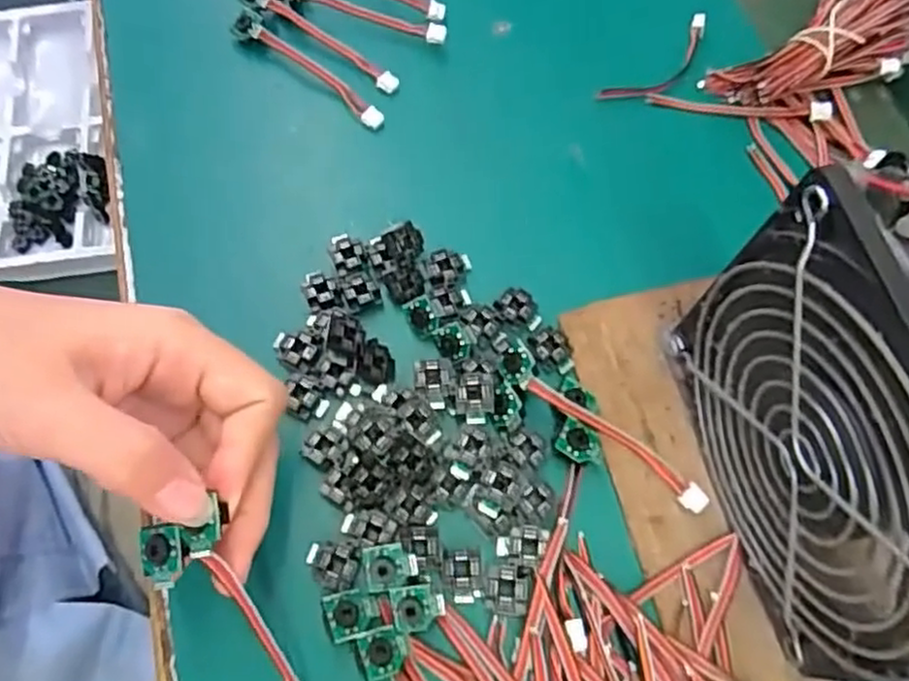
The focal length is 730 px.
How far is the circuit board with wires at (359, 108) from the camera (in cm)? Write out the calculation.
Opposite edges: (235, 19), (382, 128)
True size ≈ 8.5 cm
Apparent size = √((382 − 235)² + (128 − 19)²) = 183 px
Distance from the camera = focal length × true size / apparent size = 730 × 8.5 / 183 = 33.9 cm
